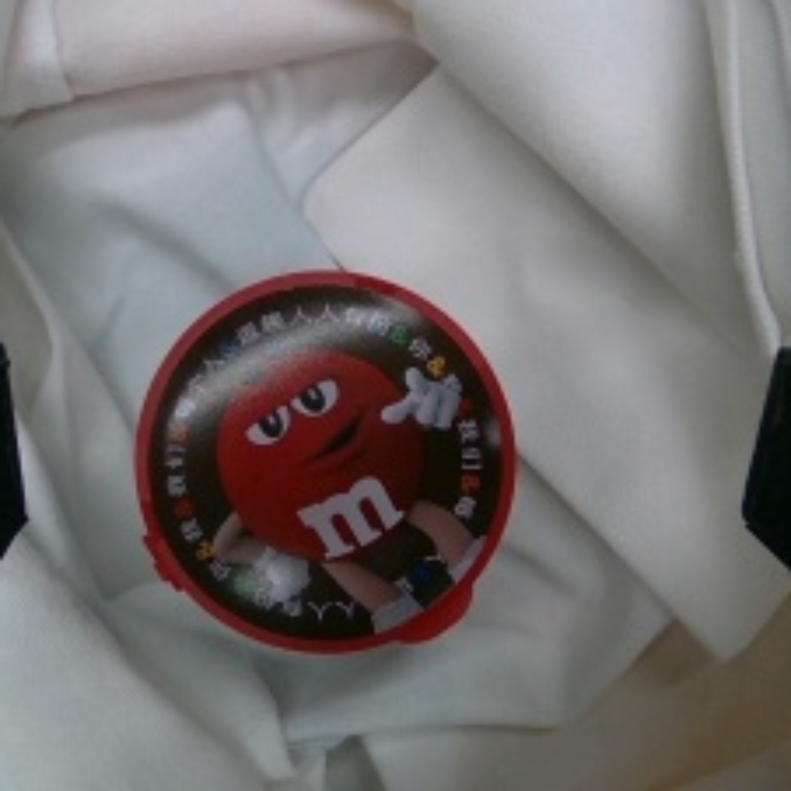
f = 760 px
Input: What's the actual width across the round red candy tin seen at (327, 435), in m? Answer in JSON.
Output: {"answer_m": 0.063}
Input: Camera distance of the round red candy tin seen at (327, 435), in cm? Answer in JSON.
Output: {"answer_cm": 12.5}
